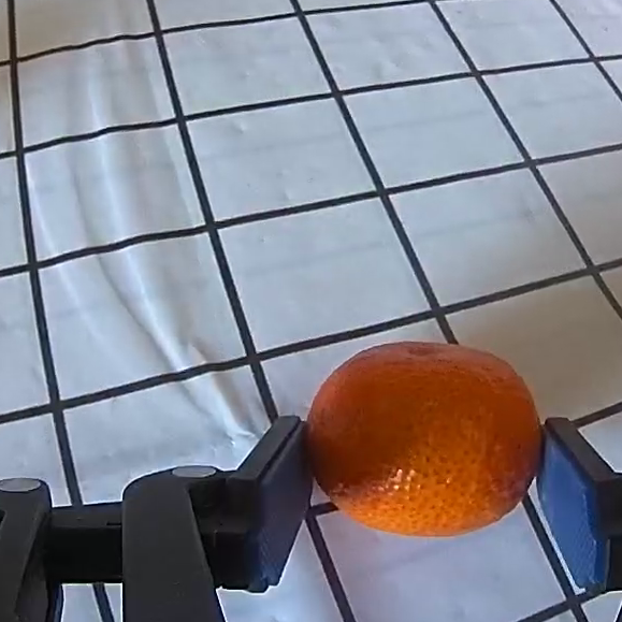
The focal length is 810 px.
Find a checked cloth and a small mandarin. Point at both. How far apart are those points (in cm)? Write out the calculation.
Checked cloth: pixel (9, 49), depth ≈ 22.5 cm
Small mandarin: pixel (422, 438), depth ≈ 12.6 cm
Difference in the image plane ≈ 15.8 cm
Depth difference = 22.5 − 12.6 = 9.9 cm
Distance = √(difference in the image plane² + depth difference²) = √(15.8² + 9.9²) = 18.6 cm
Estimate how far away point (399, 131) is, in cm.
23.5
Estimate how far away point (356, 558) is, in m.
0.161
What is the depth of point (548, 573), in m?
0.167
